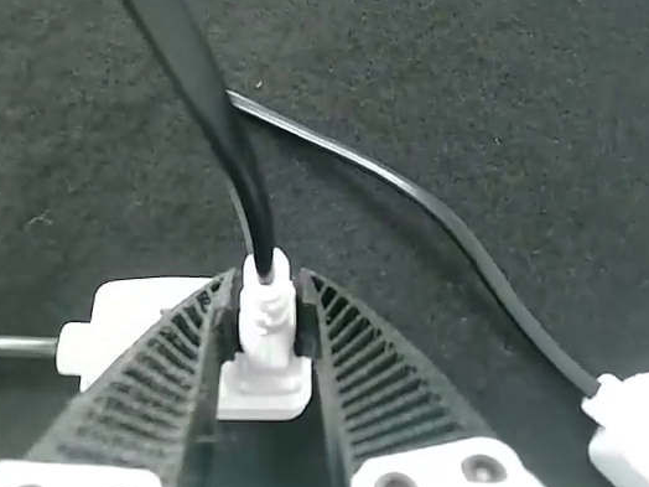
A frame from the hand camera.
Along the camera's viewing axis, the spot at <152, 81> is 165 mm out.
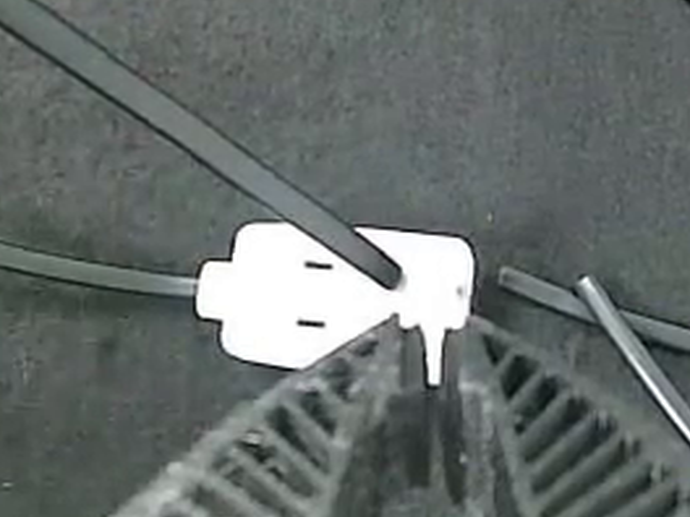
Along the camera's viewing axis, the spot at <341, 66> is 268 mm out.
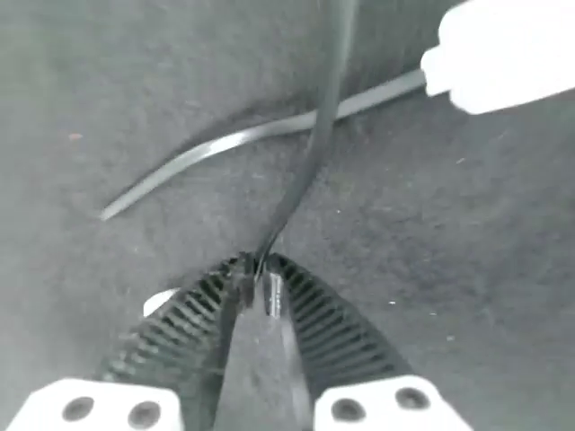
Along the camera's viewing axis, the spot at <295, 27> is 132 mm out.
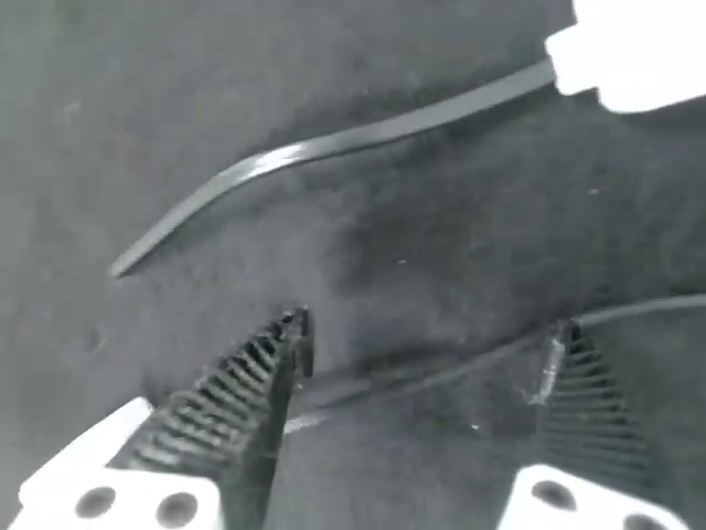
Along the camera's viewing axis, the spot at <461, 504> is 146 mm out.
